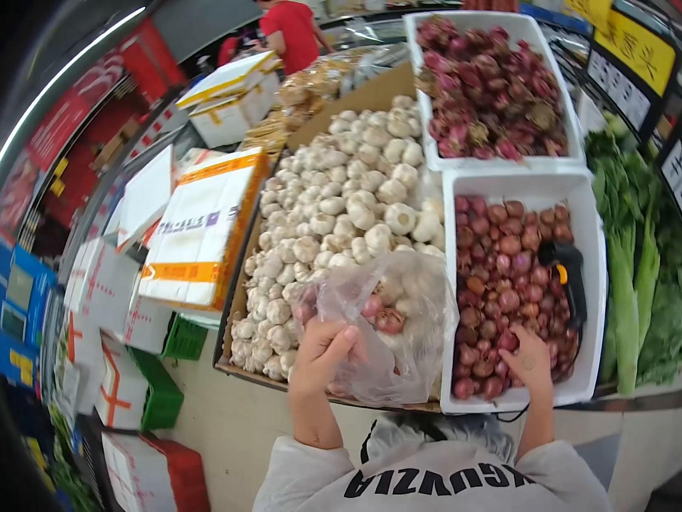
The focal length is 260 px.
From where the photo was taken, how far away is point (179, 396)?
1480 mm

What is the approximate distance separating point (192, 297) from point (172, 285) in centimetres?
11.1

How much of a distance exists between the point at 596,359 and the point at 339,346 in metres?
0.423

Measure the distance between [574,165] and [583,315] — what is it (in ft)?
0.880

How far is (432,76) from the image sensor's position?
13.07 inches

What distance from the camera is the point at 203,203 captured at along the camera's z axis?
2.588 feet

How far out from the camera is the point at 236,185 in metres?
0.771

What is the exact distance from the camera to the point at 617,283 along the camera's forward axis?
0.928ft

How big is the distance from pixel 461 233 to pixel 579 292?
0.259 metres

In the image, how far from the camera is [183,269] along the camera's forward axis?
693 mm

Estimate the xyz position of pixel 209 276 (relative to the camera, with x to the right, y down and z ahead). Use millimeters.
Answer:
(-356, 51, 643)

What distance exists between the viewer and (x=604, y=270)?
262 millimetres

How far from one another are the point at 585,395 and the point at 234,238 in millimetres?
900

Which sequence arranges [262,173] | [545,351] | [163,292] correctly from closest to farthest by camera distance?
1. [545,351]
2. [163,292]
3. [262,173]

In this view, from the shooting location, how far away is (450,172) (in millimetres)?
383

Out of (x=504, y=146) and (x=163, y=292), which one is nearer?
(x=504, y=146)

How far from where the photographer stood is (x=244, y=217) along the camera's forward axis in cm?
75.4

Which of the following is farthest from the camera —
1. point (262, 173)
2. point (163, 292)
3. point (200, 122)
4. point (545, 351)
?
point (200, 122)

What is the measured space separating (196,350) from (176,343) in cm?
20.6

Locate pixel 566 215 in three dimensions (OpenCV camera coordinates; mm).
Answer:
(436, -84, 370)

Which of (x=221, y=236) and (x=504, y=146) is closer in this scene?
(x=504, y=146)

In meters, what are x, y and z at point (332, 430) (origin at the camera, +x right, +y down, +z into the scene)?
(-0.022, 0.255, 0.326)

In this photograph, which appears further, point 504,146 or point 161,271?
point 161,271
